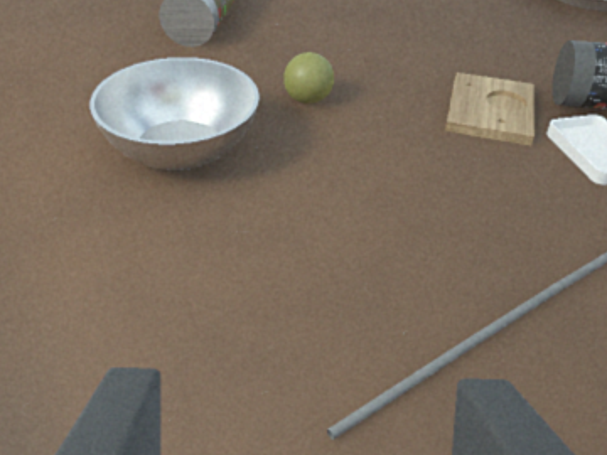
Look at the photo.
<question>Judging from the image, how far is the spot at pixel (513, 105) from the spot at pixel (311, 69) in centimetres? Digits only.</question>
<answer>17</answer>
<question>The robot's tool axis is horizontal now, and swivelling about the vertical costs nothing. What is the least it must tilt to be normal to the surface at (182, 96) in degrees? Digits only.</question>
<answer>38</answer>
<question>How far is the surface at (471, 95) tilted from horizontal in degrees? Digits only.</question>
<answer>0</answer>
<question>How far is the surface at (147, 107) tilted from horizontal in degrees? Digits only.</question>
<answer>49</answer>
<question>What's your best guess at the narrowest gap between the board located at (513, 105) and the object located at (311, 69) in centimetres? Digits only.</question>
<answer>9</answer>
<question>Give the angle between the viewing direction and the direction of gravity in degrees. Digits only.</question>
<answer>48</answer>
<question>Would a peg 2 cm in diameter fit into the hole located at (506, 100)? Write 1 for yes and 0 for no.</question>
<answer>1</answer>
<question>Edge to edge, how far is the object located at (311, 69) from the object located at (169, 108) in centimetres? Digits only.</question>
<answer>4</answer>
